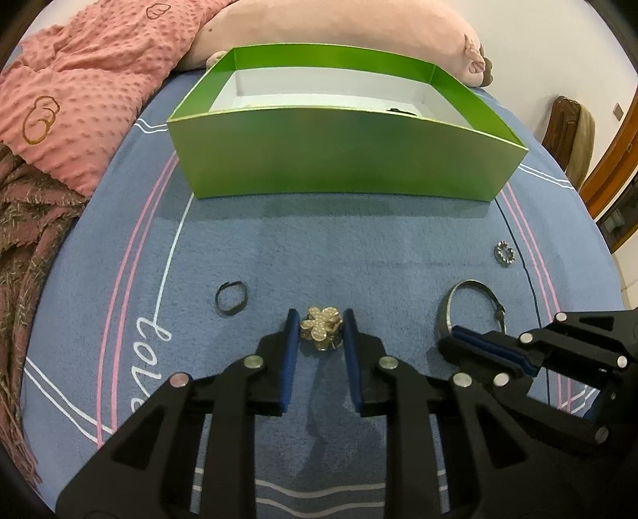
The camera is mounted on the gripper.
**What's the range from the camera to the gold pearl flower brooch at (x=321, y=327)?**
4.6 inches

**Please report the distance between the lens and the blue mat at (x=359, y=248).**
6.3 inches

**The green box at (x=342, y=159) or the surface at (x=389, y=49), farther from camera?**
the surface at (x=389, y=49)

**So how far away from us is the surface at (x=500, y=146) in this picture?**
5.5 inches

